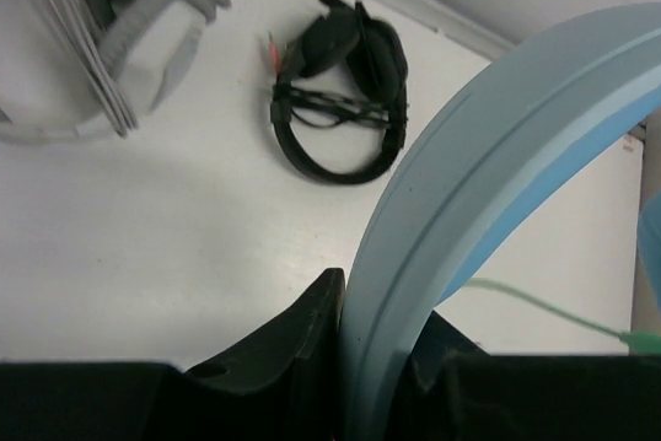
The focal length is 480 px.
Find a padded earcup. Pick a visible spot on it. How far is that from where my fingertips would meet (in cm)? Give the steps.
Where the fingertips would meet: pixel (366, 278), depth ≈ 14.9 cm
Padded earcup: pixel (377, 62), depth ≈ 51.3 cm
Ahead = object depth − fingertip depth = 51.3 − 14.9 = 36.4 cm
Right of the fingertips ≈ -0.2 cm
Down from the fingertips ≈ -19.1 cm
Total distance = √(ahead² + right² + down²) = √(36.4² + (-0.2)² + (-19.1)²) = 41.1 cm
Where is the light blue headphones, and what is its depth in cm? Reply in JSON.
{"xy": [549, 105], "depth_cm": 8.1}
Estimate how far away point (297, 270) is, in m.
0.524
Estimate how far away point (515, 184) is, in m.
0.079
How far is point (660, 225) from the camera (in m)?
0.175
